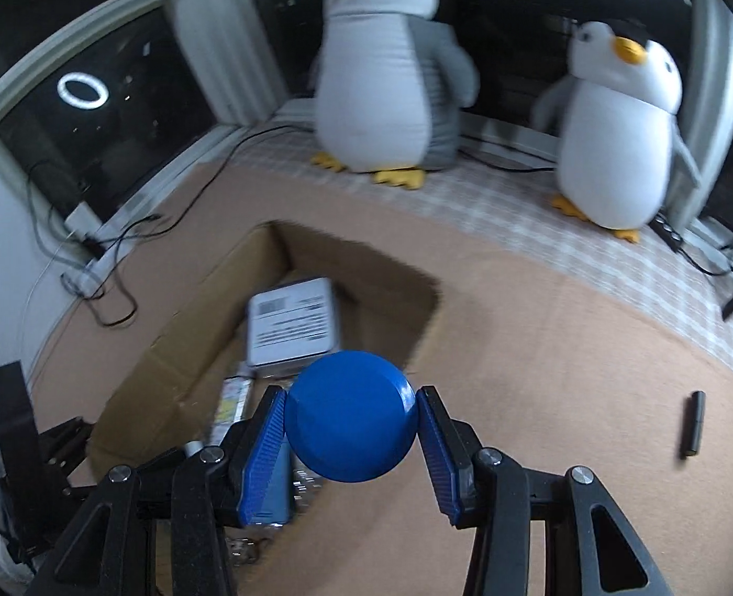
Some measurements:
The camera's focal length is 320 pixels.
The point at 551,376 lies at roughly 20 cm from the camera.
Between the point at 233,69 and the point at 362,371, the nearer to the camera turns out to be the point at 362,371.
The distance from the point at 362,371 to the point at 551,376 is 17 cm.
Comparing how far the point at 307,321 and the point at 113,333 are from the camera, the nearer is the point at 307,321.
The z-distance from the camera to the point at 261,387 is 24 cm.
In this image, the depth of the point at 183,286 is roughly 33 cm.
